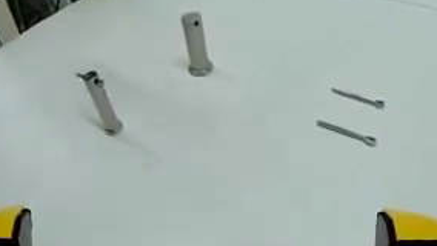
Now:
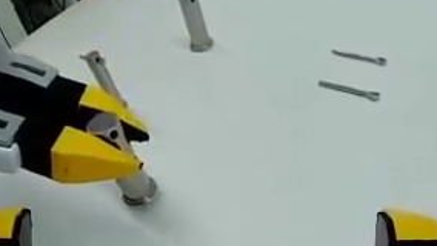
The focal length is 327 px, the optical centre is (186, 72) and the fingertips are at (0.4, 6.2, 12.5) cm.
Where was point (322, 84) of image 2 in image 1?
[320, 124]
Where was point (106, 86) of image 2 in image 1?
[104, 110]
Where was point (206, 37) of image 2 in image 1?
[206, 62]
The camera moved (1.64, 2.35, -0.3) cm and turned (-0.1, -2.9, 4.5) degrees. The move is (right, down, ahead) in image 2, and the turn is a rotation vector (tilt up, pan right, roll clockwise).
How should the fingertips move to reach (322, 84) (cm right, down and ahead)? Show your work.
Match in image 1: (320, 124)
Lens distortion: too large to triangulate
Depth by eye ≈ 25.3 cm
Right of the camera ≈ 11.2 cm
Down from the camera ≈ 1.0 cm
From the fingertips = (right, down, depth) - fingertips = (11.2, 1.0, 25.3) - (0.4, 6.2, 12.5) = (10.8, -5.2, 12.8) cm
Between the fingers? no
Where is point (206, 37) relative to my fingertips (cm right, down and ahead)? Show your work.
Match in image 1: (206, 62)
Lens distortion: small
With the camera's turn undone = (206, 62) rotated by (0.1, 2.9, -4.5) degrees = (222, 59)
Disparity in y = 59 - 37 = 22 px
Pixels from centre = 59 - 72 = -13 px
Depth = (focal length · move down - pixels from centre · move ahead) / disparity = (327 · 2.35 - (-13) · (-0.3)) / 22 = (768.45 - 3.9) / 22 = 764.55 / 22 = 34.8 cm
Right of the camera = (x - centre x) · depth / focal length = (206 - 186) · 34.8 / 327 = 2.1 cm
Down from the camera = (y - centre y) · depth / focal length = (37 - 72) · 34.8 / 327 = -3.7 cm
From the fingertips = (right, down, depth) - fingertips = (2.1, -3.7, 34.8) - (0.4, 6.2, 12.5) = (1.7, -9.9, 22.3) cm
Between the fingers? no
